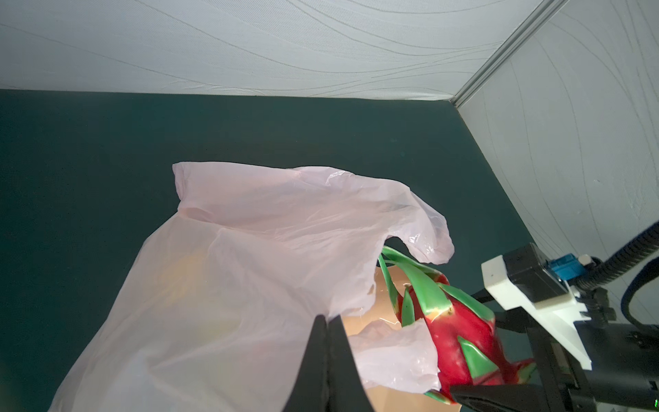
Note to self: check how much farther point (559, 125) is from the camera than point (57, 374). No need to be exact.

0.30 m behind.

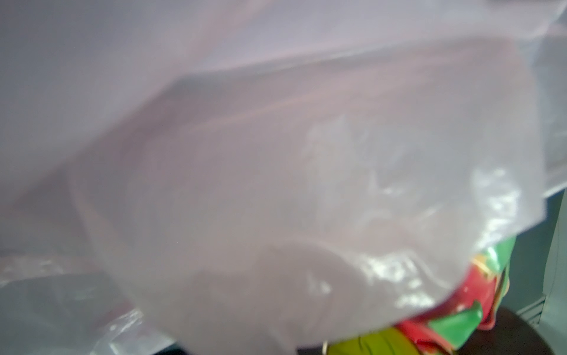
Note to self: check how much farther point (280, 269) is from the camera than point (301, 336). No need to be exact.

0.10 m behind.

